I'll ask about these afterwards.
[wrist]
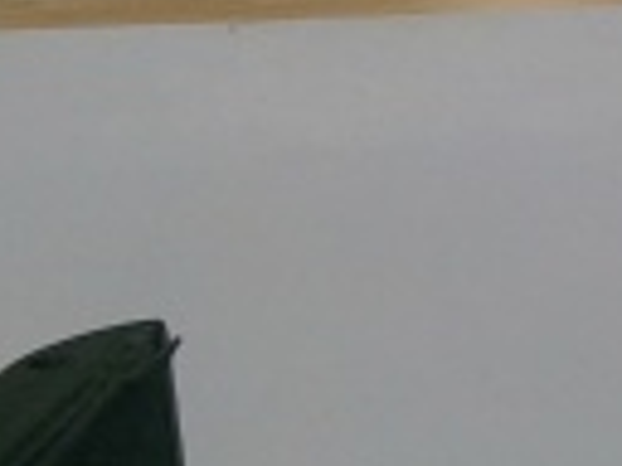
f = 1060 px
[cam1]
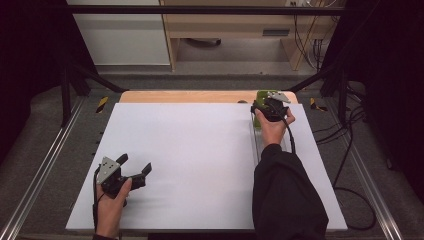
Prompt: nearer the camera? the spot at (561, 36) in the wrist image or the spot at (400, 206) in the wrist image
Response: The spot at (400, 206) in the wrist image

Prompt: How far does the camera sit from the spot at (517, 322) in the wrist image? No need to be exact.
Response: 247 millimetres

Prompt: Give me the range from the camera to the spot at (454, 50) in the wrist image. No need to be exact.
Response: 395 millimetres

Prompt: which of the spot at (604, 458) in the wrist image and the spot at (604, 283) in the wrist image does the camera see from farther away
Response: The spot at (604, 283) in the wrist image

